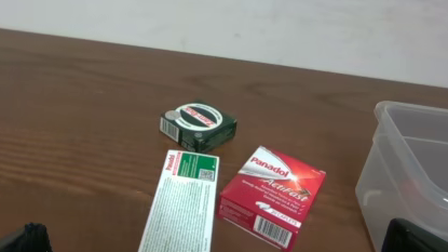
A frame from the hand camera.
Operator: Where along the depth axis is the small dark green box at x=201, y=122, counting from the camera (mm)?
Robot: 387
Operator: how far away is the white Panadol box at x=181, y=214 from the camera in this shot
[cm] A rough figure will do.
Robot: 28
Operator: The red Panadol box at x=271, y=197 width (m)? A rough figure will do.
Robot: 0.07
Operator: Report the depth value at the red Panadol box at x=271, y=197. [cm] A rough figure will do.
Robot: 30
